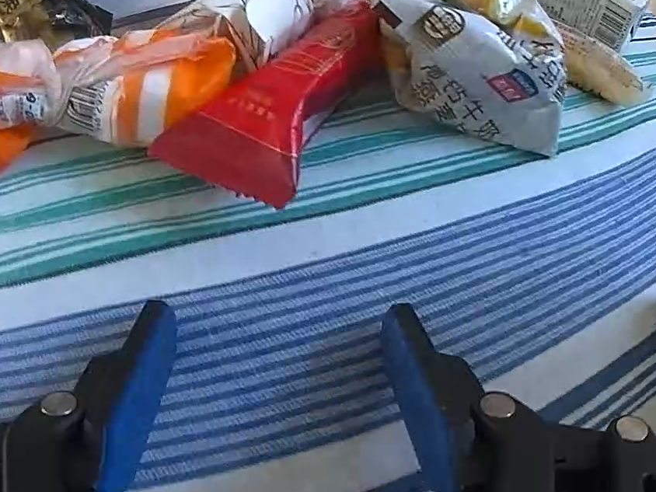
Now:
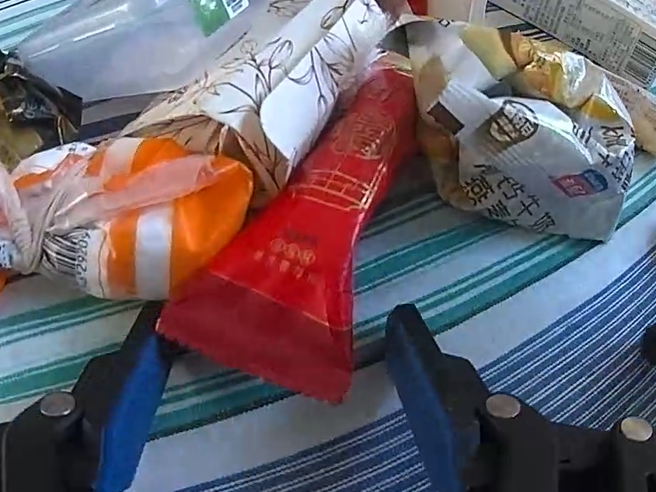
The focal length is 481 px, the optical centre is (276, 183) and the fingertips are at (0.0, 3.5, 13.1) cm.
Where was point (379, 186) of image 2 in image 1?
[334, 66]
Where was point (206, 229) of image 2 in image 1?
[196, 84]
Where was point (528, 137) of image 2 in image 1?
[457, 34]
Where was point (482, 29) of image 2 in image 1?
out of view
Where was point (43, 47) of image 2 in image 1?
out of view
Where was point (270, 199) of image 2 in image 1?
[249, 71]
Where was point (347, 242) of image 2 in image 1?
[301, 94]
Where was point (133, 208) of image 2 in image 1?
[143, 65]
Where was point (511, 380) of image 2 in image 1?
[450, 246]
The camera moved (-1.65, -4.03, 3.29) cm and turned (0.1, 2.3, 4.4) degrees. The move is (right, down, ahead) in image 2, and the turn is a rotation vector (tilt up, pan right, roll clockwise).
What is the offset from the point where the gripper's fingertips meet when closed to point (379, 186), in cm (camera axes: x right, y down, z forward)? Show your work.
Same point in image 1: (334, 66)
Lens distortion: small
Corrected for the turn = (334, 66) rotated by (-0.1, -2.3, -4.4) degrees = (305, 64)
Shift in y = 64 − 186 = -122 px
Pixels from centre = 64 − 183 = -119 px
Depth = (focal length × move down − pixels from centre × move ahead) ÷ shift = (481 × (-4.03) − (-119) × 3.29) ÷ (-122) = (-1938.43 − (-391.51)) ÷ (-122) = -1546.92 ÷ (-122) = 12.7 cm
Right of the camera = (x − centre x) × depth ÷ focal length = (379 − 276) × 12.7 ÷ 481 = 2.7 cm
Down from the camera = (y − centre y) × depth ÷ focal length = (186 − 183) × 12.7 ÷ 481 = 0.1 cm
From the fingertips = (right, down, depth) − fingertips = (2.7, 0.1, 12.7) − (0.0, 3.5, 13.1) = (2.7, -3.4, -0.4) cm
Would closing now pinch that exact spot? no
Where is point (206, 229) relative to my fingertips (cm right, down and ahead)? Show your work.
Same point in image 1: (196, 84)
Lens distortion: small
Corrected for the turn = (196, 84) rotated by (-0.1, -2.3, -4.4) degrees = (169, 91)
Shift in y = 91 − 229 = -138 px
Pixels from centre = 91 − 183 = -92 px
Depth = (focal length × move down − pixels from centre × move ahead) ÷ shift = (481 × (-4.03) − (-92) × 3.29) ÷ (-138) = (-1938.43 − (-302.68)) ÷ (-138) = -1635.75 ÷ (-138) = 11.9 cm
Right of the camera = (x − centre x) × depth ÷ focal length = (206 − 276) × 11.9 ÷ 481 = -1.7 cm
Down from the camera = (y − centre y) × depth ÷ focal length = (229 − 183) × 11.9 ÷ 481 = 1.1 cm
From the fingertips = (right, down, depth) − fingertips = (-1.7, 1.1, 11.9) − (0.0, 3.5, 13.1) = (-1.7, -2.4, -1.2) cm
Would closing now pinch that exact spot? no
